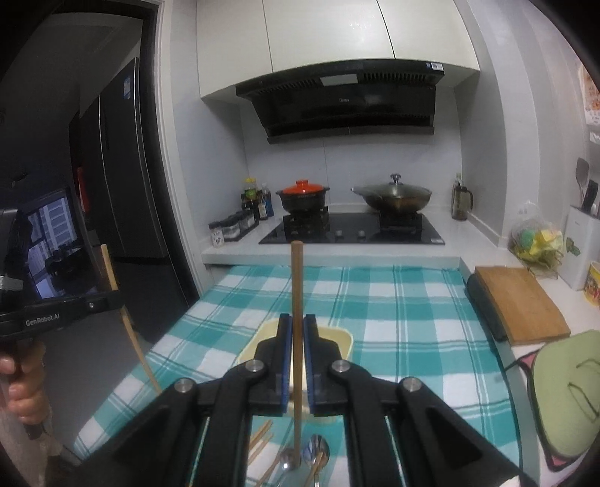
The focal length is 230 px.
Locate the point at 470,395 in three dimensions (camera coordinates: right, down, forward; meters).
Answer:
(0.326, 0.254, 0.279)

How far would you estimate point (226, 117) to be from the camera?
1053 millimetres

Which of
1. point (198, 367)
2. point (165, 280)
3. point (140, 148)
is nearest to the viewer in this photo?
point (198, 367)

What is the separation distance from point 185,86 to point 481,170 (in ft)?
4.511

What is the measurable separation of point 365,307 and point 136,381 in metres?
0.627

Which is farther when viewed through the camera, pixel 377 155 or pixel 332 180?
pixel 332 180

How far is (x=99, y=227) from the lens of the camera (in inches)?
44.65

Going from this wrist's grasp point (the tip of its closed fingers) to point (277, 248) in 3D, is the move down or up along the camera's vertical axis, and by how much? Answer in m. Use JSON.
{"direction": "up", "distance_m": 0.076}

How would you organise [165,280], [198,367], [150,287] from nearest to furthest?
[198,367]
[165,280]
[150,287]

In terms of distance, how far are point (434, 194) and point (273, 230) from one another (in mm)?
893

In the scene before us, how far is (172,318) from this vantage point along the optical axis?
1.174 m

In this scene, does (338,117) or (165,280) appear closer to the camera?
(338,117)

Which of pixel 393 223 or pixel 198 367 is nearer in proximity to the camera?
pixel 198 367

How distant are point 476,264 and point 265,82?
3.438 ft

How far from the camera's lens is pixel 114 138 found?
773 millimetres

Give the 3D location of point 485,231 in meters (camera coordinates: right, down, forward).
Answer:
(0.820, -0.118, 0.739)

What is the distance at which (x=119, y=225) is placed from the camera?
1.022 metres

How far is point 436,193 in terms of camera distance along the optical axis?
1060 millimetres

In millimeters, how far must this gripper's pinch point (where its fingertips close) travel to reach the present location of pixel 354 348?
395

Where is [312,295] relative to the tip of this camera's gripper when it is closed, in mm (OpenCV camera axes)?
(47, 71, 545)

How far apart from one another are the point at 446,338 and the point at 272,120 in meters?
1.161

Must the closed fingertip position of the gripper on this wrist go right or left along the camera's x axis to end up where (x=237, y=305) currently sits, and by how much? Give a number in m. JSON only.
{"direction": "left", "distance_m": 0.178}

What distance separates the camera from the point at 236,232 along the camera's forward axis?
104.4 cm

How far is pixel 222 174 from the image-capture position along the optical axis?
107.7cm

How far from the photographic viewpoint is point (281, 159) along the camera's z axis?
1.249 meters

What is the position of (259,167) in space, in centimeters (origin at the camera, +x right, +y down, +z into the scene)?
(-22.1, -55.2, 130.4)

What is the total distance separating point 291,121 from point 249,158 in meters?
0.396
